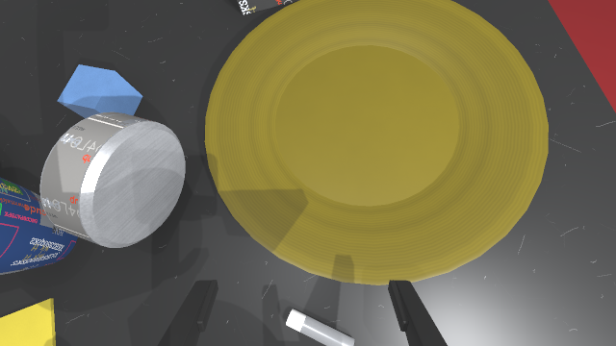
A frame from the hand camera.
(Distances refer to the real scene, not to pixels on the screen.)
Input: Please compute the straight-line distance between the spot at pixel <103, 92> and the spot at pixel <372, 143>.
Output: 21.5 centimetres
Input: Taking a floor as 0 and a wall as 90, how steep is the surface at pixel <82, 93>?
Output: 0°
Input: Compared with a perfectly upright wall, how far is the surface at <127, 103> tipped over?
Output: 0°
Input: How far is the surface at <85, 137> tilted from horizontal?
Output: 16°
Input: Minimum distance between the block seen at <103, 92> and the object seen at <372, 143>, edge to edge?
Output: 7.6 centimetres
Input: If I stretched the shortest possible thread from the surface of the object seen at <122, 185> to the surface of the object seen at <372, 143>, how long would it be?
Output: 1.6 centimetres
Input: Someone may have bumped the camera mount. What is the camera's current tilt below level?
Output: 70°
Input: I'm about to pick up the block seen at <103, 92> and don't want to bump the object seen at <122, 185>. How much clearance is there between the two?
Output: 4.3 centimetres
